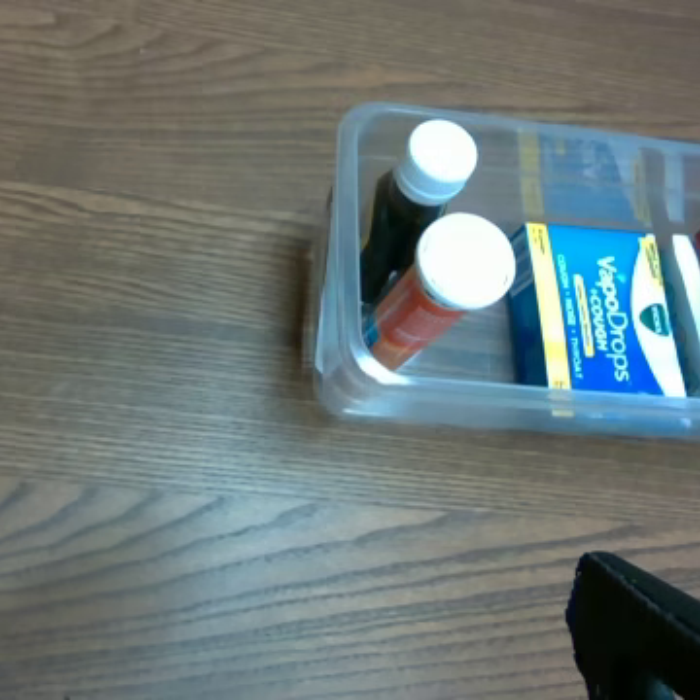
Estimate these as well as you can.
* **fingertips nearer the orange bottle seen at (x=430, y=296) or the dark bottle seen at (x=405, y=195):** the orange bottle
